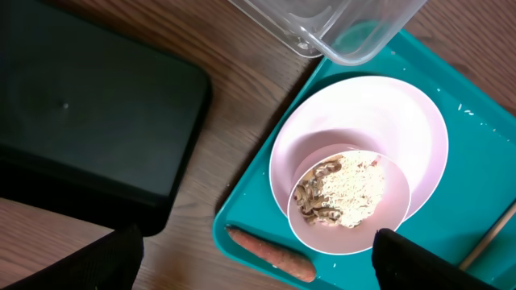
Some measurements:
Input: In the photo, does the tray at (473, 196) appear to the left of the hand? Return a boolean.
Output: false
Input: How far must I push the gripper forward so the fingertips line up with the wooden chopstick? Measure in inches.
Output: 7.4
Input: Please estimate how far the tray lies ahead of the gripper tips along its pointing axis. Measure in inches.
Output: 7.4
